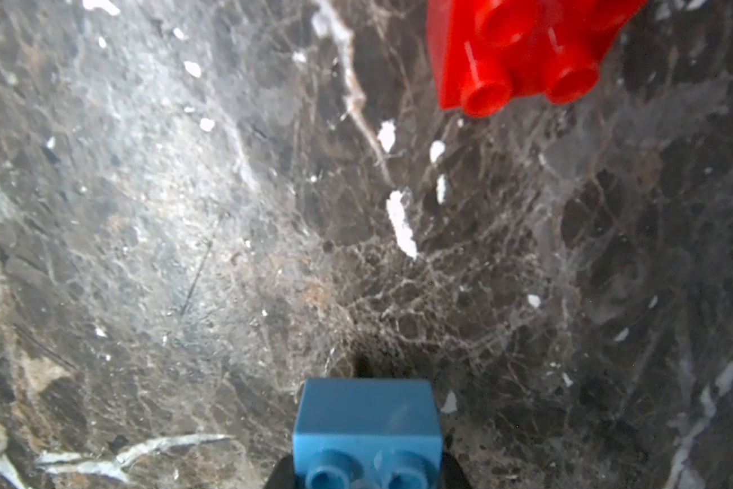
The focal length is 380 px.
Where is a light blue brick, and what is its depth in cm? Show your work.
Pixel: (367, 430)
Endpoints: (295, 467), (438, 470)
Size in pixels = √((438 - 295)² + (470 - 467)²) = 143 px
Actual size ≈ 3.1 cm
Depth = focal length · actual size / size in pixels = 380 · 3.1 / 143 = 8.2 cm
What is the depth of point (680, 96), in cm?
9.2
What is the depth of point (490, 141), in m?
0.097
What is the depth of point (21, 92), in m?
0.095
